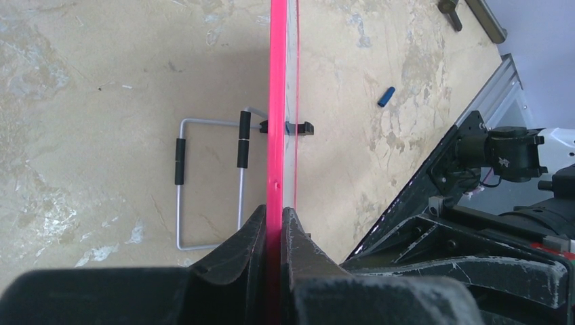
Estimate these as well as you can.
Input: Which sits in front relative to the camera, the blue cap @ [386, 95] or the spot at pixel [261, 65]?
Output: Going with the spot at pixel [261, 65].
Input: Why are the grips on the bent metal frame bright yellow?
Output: They aren't yellow; the grips on the metal frame are black.
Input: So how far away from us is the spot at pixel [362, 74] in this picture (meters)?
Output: Depth: 0.463 metres.
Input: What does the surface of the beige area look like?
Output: It is mottled with uneven, paler whitish patches.
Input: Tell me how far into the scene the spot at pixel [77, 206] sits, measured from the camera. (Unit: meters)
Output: It's 0.288 metres away.
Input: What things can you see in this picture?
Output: There is a bent metal frame with black grips, a small blue object, a long pinkish-red strip, and black robotic gripper parts over a beige surface.
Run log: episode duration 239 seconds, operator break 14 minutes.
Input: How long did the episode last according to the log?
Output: The episode lasted 239 seconds.
